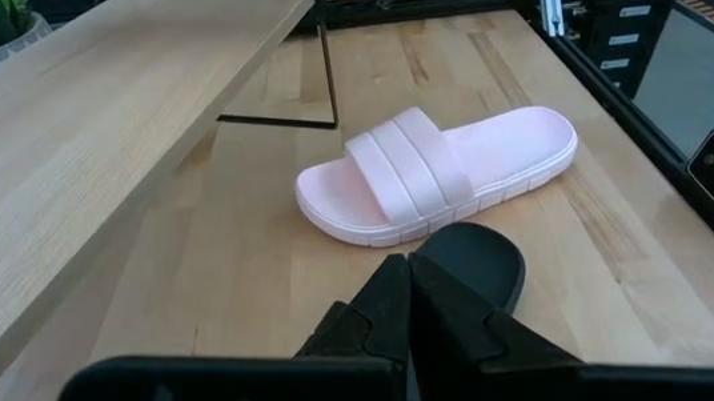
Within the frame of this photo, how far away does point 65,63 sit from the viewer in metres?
0.30

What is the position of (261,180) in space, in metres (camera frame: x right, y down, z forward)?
(-0.094, -0.020, 0.425)

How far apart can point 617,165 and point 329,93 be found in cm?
32.3

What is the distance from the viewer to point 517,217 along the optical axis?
1.181 ft

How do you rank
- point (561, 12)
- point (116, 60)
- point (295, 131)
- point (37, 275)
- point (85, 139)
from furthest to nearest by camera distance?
point (561, 12), point (295, 131), point (116, 60), point (85, 139), point (37, 275)

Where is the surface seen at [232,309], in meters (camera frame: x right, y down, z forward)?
(-0.093, 0.081, 0.320)

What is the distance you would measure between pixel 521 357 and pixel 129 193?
0.19 meters

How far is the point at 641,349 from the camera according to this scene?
0.27 m

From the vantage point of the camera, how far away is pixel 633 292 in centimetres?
30.0

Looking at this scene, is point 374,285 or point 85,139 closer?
point 374,285

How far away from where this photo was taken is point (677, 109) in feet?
5.48

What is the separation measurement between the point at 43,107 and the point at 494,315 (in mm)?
296

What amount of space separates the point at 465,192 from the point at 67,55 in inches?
12.39

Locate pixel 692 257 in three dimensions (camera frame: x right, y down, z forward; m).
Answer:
(0.249, 0.043, 0.317)

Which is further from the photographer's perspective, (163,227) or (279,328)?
(163,227)

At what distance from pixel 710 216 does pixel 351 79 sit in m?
0.40

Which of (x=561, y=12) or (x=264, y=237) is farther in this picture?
(x=561, y=12)

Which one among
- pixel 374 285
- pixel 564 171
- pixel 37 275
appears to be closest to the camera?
pixel 374 285

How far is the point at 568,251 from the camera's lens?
1.084 ft

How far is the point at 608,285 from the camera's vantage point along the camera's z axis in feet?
1.00

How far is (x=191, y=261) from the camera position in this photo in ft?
1.17

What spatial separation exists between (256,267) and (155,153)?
0.501 ft

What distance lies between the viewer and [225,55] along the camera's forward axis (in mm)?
291
